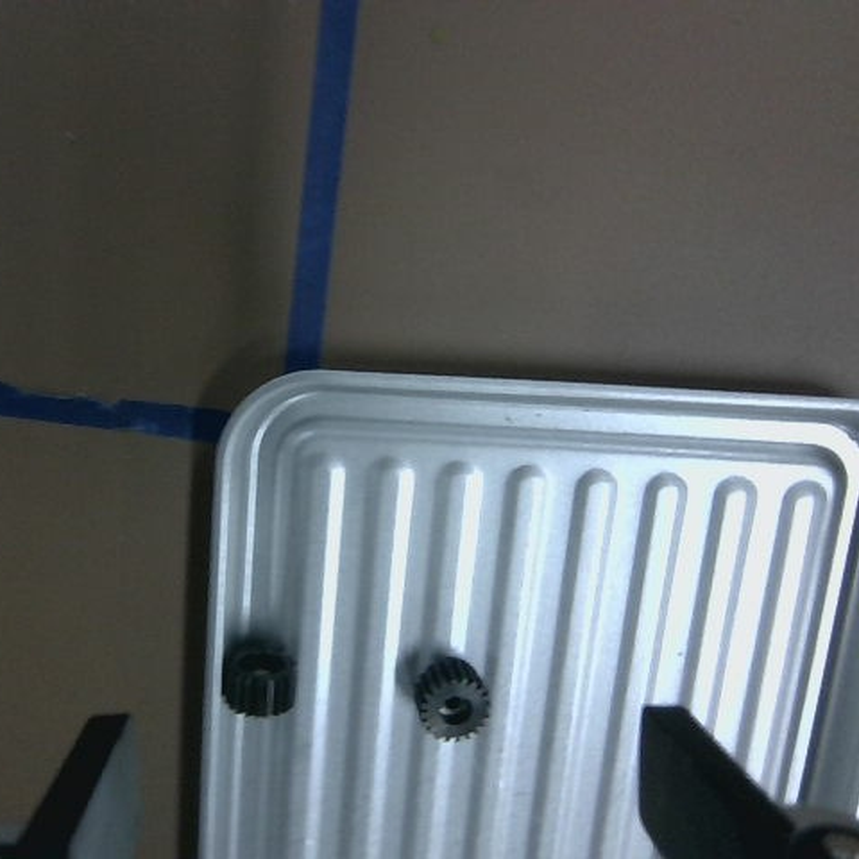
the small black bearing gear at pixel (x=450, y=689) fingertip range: 86 mm
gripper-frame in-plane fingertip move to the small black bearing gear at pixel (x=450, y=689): right 25 mm, then down 24 mm
